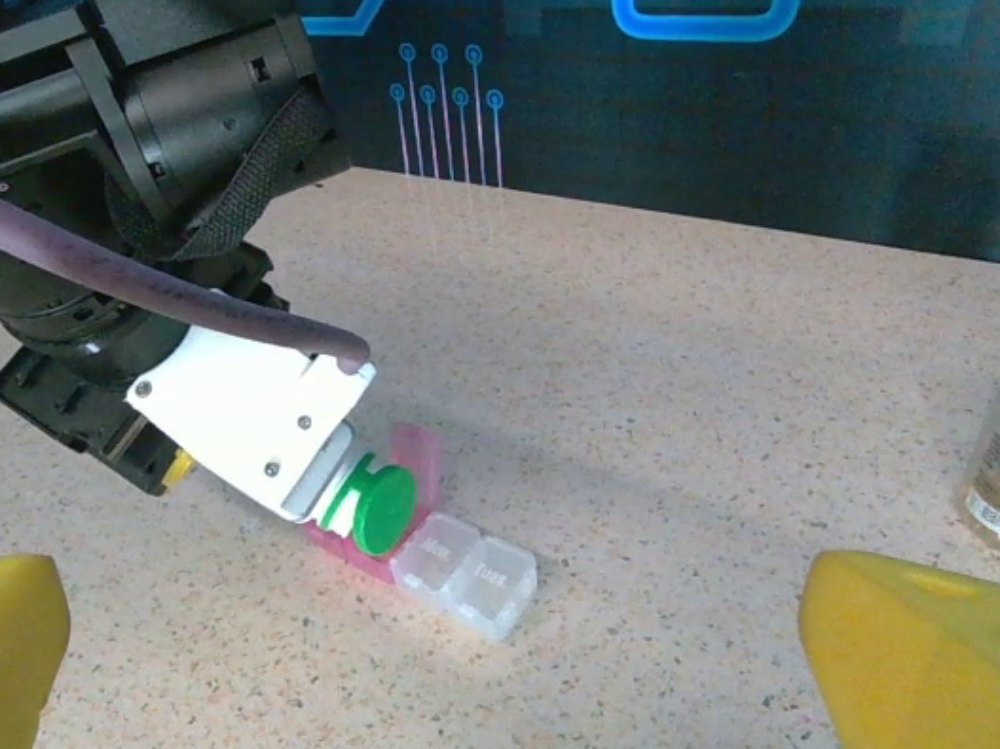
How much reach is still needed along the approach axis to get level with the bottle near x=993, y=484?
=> Looks like 18.1 centimetres.
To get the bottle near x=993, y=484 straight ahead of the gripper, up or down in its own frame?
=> It's down in the gripper's frame.
